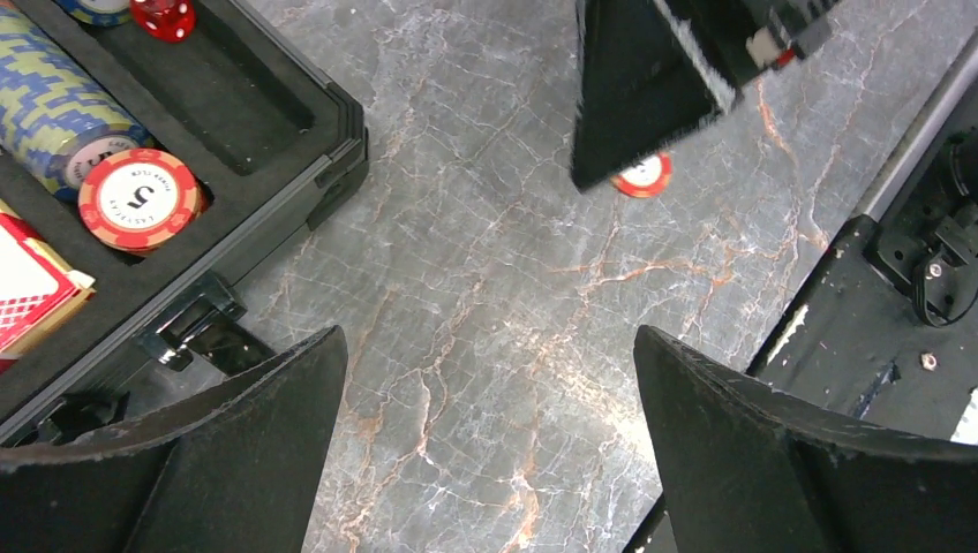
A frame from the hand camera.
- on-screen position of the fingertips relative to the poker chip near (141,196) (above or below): Below
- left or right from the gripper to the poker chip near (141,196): Left
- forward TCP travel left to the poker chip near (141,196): 6.3 centimeters
